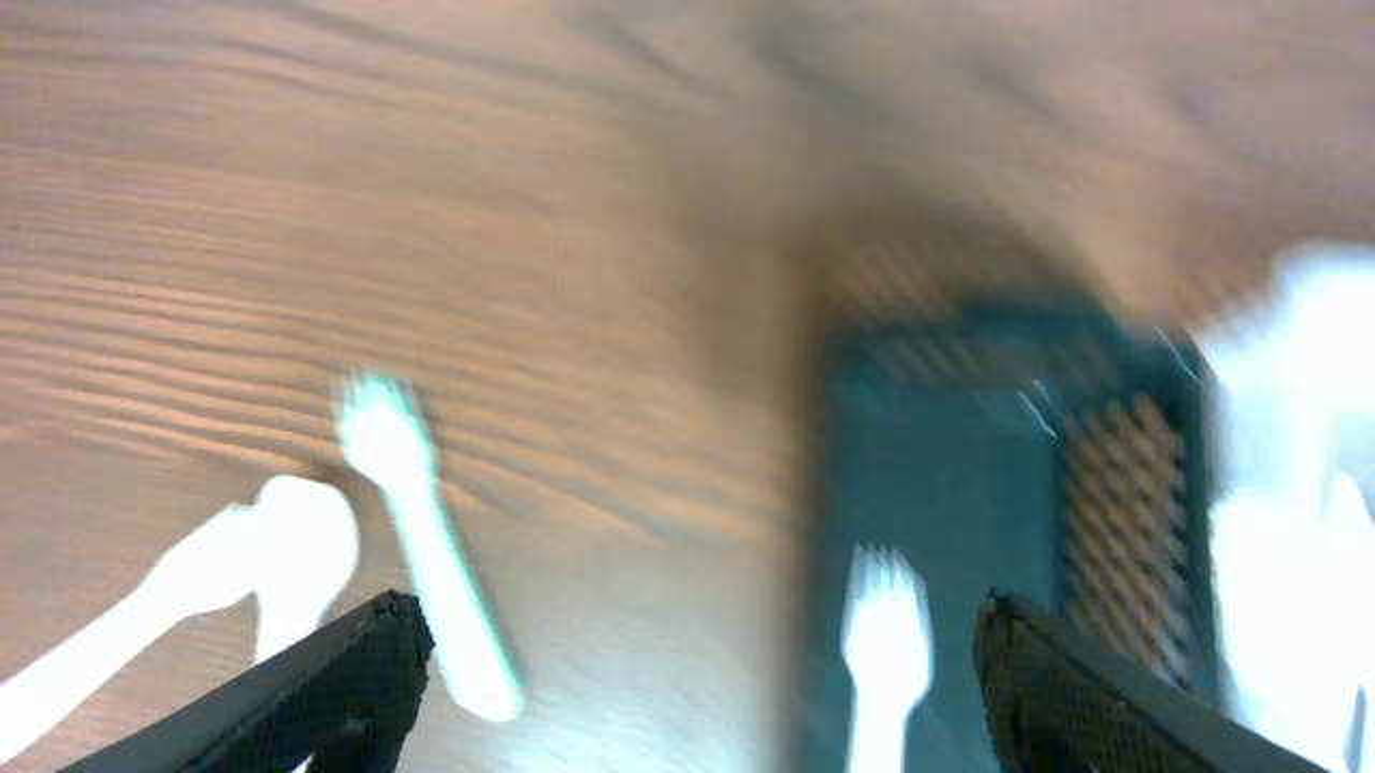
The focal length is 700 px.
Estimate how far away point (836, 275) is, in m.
0.325
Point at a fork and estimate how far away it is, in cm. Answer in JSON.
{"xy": [886, 632], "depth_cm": 29.5}
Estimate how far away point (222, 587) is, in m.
0.306
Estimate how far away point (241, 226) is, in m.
0.337
